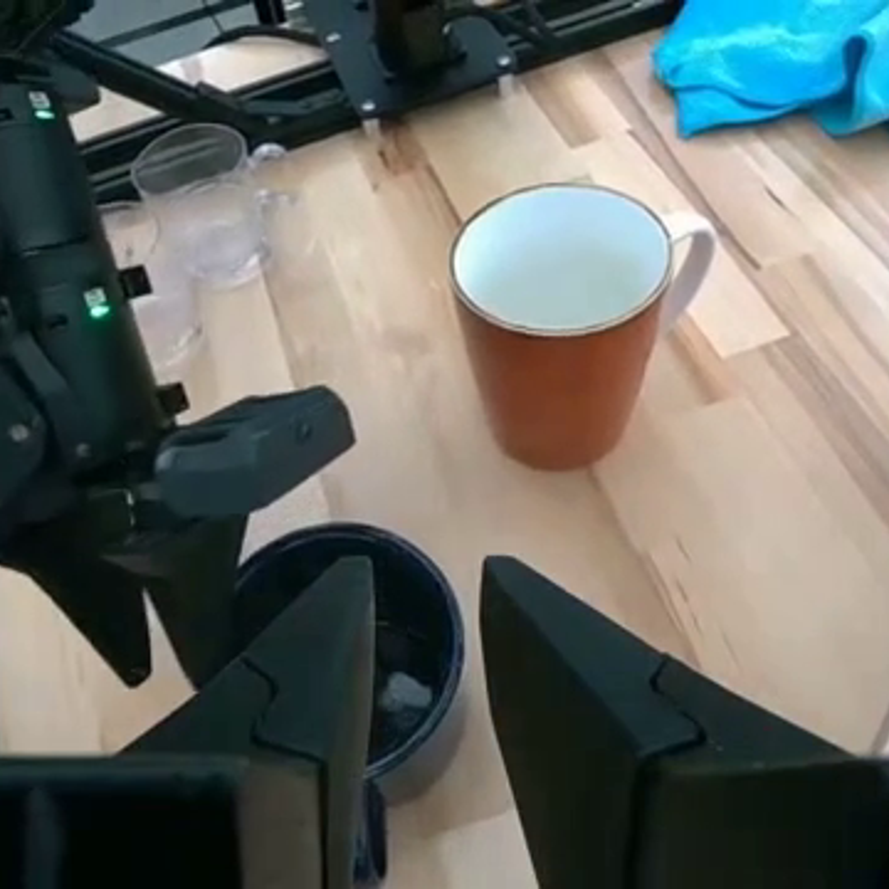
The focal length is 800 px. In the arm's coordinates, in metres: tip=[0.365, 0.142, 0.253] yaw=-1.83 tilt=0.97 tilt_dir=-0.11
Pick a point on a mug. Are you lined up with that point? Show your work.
Mug: at (574, 282)
Going straight down, the gripper lands at: (522, 855)
Offset right in the picture ~ 0.048 m
Offset up in the picture ~ 0.202 m
Picture right, in the arm's axes = (cos(yaw), sin(yaw)) = (cos(-1.83), sin(-1.83)) = (-0.256, -0.967)
Picture up, in the arm's axes = (-sin(yaw), cos(yaw)) = (0.967, -0.256)
Move = offset right * picture right + offset up * picture up = 0.048 * (-0.256, -0.967) + 0.202 * (0.967, -0.256) = (0.183, -0.098) m
Target = tip + move = (0.365, 0.142) + (0.183, -0.098) = (0.548, 0.044) m
Distance to move = sqrt(0.183**2 + (-0.098)**2) = 0.208 m
Lined up (within 0.02 m)? 0.208 >= 0.02, so no
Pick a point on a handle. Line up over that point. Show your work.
Handle: at (690, 225)
Going straight down, the gripper lands at: (522, 855)
Offset right in the picture ~ 0.106 m
Offset up in the picture ~ 0.244 m
Picture right, in the arm's axes = (cos(yaw), sin(yaw)) = (cos(-1.83), sin(-1.83)) = (-0.256, -0.967)
Picture up, in the arm's axes = (-sin(yaw), cos(yaw)) = (0.967, -0.256)
Move = offset right * picture right + offset up * picture up = 0.106 * (-0.256, -0.967) + 0.244 * (0.967, -0.256) = (0.209, -0.165) m
Target = tip + move = (0.365, 0.142) + (0.209, -0.165) = (0.574, -0.023) m
Distance to move = sqrt(0.209**2 + (-0.165)**2) = 0.266 m
Lined up already (within 0.02 m)? 0.266 >= 0.02, so no
